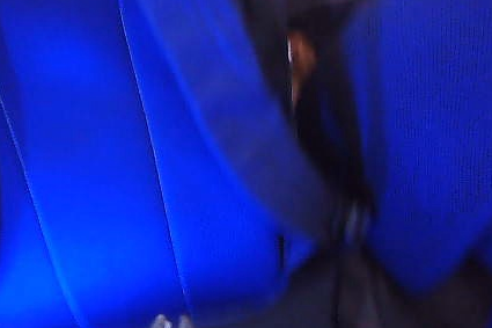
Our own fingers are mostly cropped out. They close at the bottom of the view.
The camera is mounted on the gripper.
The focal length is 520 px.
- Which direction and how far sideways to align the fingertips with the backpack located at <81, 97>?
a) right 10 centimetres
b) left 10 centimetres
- b
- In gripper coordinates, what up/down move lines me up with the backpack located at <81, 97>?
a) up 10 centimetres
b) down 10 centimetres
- b
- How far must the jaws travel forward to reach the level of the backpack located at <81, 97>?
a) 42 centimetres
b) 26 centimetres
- b
